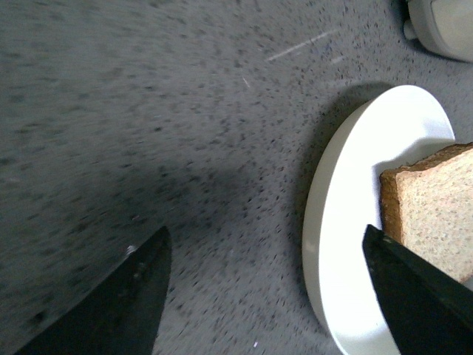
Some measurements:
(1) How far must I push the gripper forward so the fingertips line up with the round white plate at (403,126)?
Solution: 12.9 cm
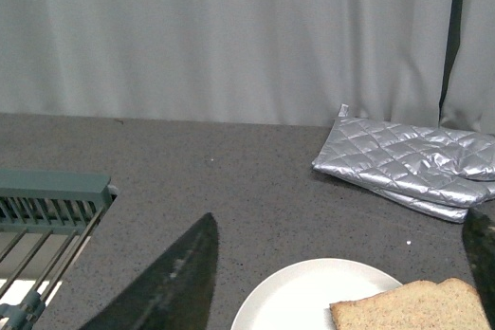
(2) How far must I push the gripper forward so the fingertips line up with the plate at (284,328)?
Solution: 14.4 cm
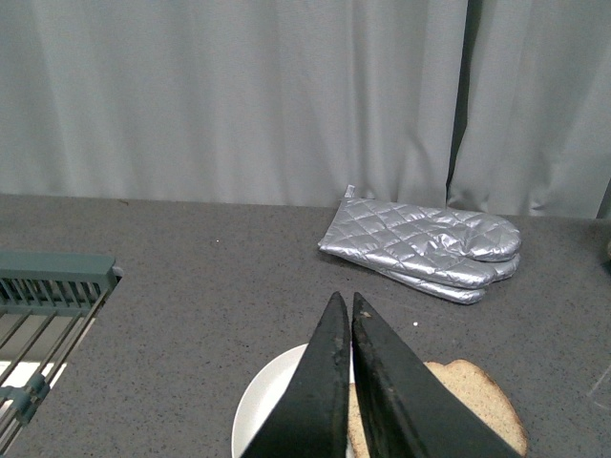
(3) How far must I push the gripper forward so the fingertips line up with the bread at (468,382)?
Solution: 14.8 cm
